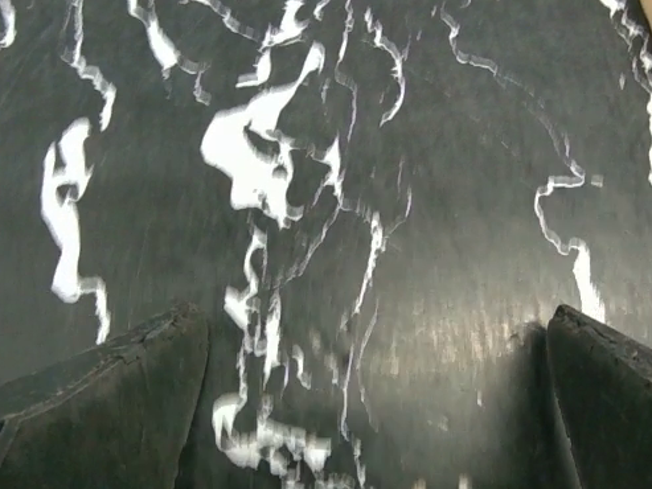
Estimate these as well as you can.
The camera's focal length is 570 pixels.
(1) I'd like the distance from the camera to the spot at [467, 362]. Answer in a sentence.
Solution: The spot at [467, 362] lies at roughly 0.149 meters from the camera.
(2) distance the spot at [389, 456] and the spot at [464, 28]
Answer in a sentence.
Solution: The straight-line distance between the spot at [389, 456] and the spot at [464, 28] is 0.131 meters.
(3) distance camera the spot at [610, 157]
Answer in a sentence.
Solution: The distance between the lens and the spot at [610, 157] is 0.163 meters.
